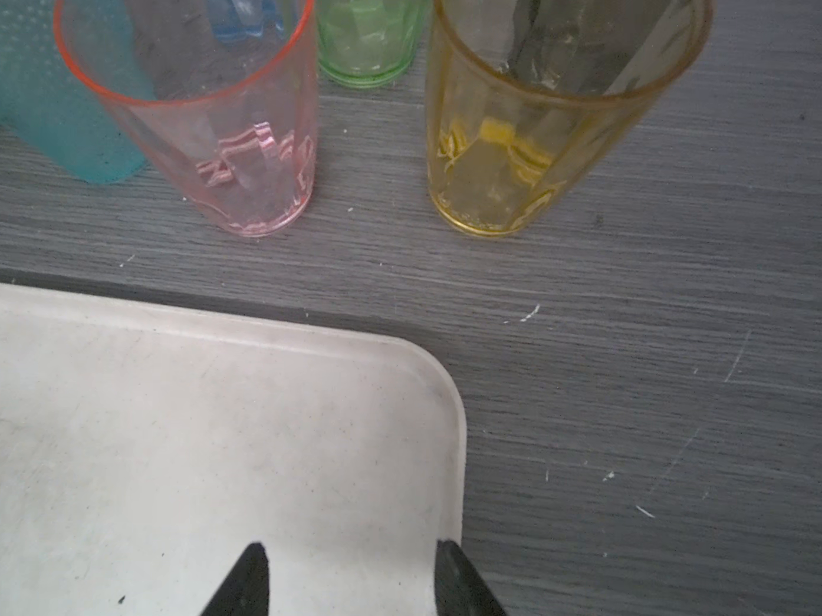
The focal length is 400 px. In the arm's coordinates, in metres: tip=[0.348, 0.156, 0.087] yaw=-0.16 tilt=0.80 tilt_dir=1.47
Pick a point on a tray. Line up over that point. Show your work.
Tray: pixel (62, 449)
Going straight down, the gripper lands at: (377, 525)
Gap right in the picture ≈ -0.141 m
Gap up in the picture ≈ 0.028 m
Picture right, in the arm's axes = (cos(yaw), sin(yaw)) = (cos(-0.16), sin(-0.16)) = (0.987, -0.159)
Picture up, in the arm's axes = (-sin(yaw), cos(yaw)) = (0.159, 0.987)
Move = gap right · picture right + gap up · picture up = -0.141 · (0.987, -0.159) + 0.028 · (0.159, 0.987) = (-0.135, 0.050) m
New position = tip + move = (0.348, 0.156) + (-0.135, 0.050) = (0.213, 0.206) m
Length of the move = √((-0.135)² + 0.050²) = 0.144 m
Lined up before the move (within 0.02 m)? 0.144 ≥ 0.02, so no
